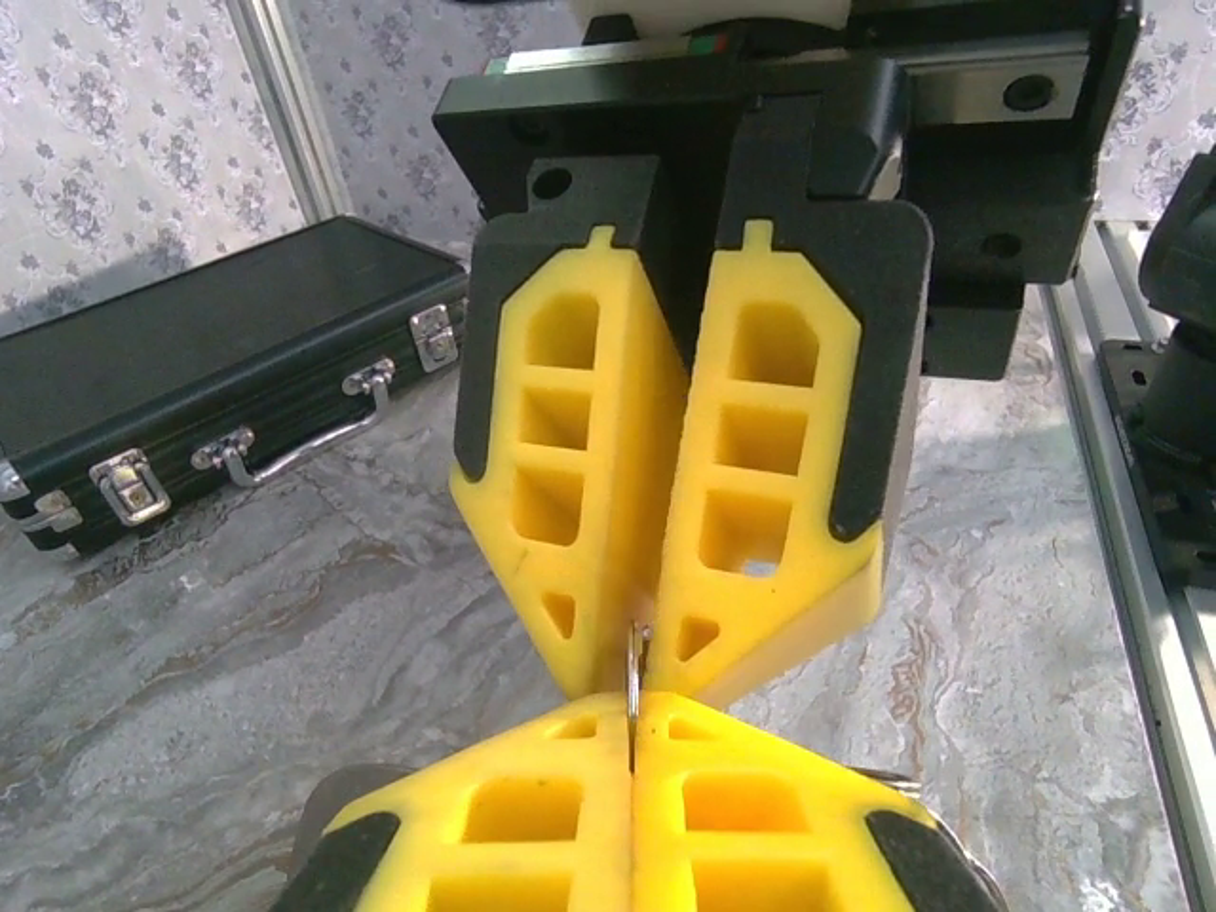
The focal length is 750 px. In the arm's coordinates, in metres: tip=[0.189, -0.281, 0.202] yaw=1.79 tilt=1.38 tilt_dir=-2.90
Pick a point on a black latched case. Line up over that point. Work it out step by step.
Black latched case: pixel (209, 379)
Going straight down, the gripper lands: below the picture
Offset right in the picture ≈ -0.245 m
Offset up in the picture ≈ 0.306 m
Picture right, in the arm's axes = (cos(yaw), sin(yaw)) = (cos(1.79), sin(1.79)) = (-0.217, 0.976)
Picture up, in the arm's axes = (-sin(yaw), cos(yaw)) = (-0.976, -0.217)
Move = offset right × picture right + offset up × picture up = -0.245 × (-0.217, 0.976) + 0.306 × (-0.976, -0.217) = (-0.245, -0.306) m
New position = tip + move = (0.189, -0.281) + (-0.245, -0.306) = (-0.056, -0.587) m
Length of the move = √((-0.245)² + (-0.306)²) = 0.392 m
Already lined up (within 0.02 m)? 0.392 ≥ 0.02, so no
